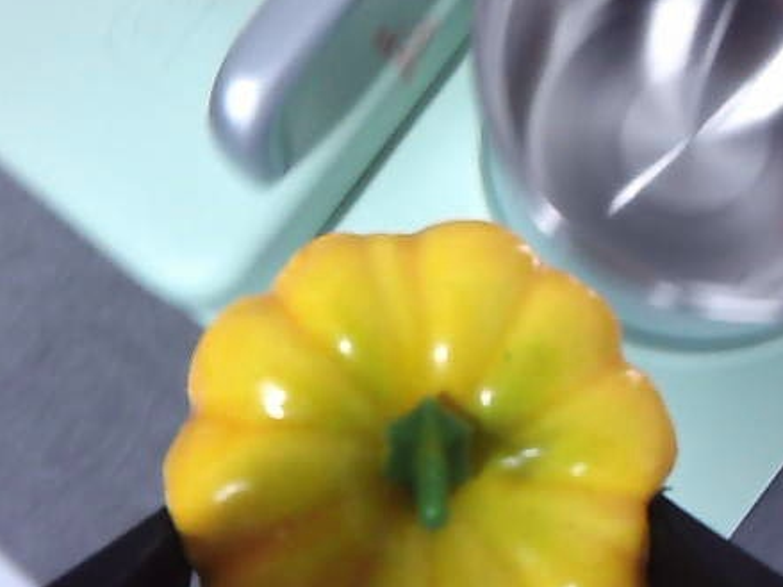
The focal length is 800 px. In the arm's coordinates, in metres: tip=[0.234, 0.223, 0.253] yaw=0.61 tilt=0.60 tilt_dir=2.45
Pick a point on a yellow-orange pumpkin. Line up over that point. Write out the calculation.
Yellow-orange pumpkin: at (420, 468)
Going straight down, the gripper lands at: (418, 524)
Error right in the picture ≈ 0.004 m
Error up in the picture ≈ 0.008 m
Picture right, in the arm's axes = (cos(yaw), sin(yaw)) = (cos(0.61), sin(0.61)) = (0.820, 0.573)
Picture up, in the arm's axes = (-sin(yaw), cos(yaw)) = (-0.573, 0.820)
Move = error right * picture right + error up * picture up = 0.004 * (0.820, 0.573) + 0.008 * (-0.573, 0.820) = (-0.001, 0.009) m
New position = tip + move = (0.234, 0.223) + (-0.001, 0.009) = (0.233, 0.232) m
Length of the move = sqrt((-0.001)^2 + 0.009^2) = 0.009 m
Already lined up (within 0.02 m)? 0.009 < 0.02, so yes
